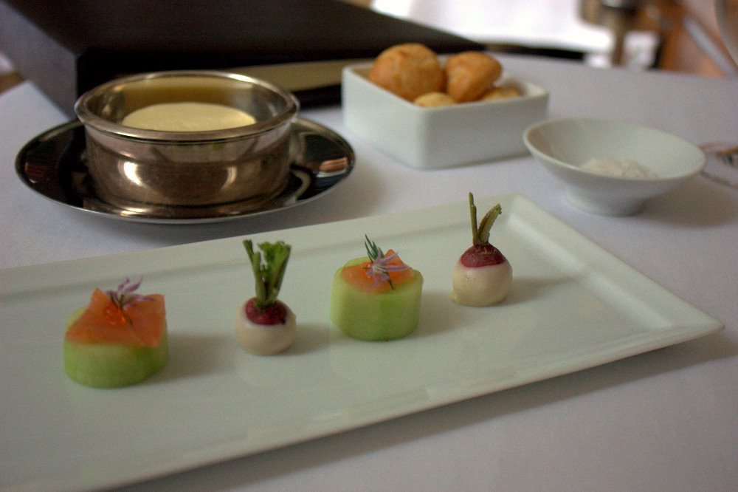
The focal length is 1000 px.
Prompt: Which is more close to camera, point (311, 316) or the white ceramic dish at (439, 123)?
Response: point (311, 316)

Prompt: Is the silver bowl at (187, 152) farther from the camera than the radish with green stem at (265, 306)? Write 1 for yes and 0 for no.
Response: 1

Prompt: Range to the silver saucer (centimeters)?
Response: 44.0 centimeters

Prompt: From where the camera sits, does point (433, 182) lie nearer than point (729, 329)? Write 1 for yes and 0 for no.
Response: 0

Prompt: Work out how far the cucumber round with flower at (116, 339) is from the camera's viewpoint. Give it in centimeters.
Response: 33.4 centimeters

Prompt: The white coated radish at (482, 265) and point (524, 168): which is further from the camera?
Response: point (524, 168)

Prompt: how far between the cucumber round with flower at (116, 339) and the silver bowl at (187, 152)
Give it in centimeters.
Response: 10.7 centimeters

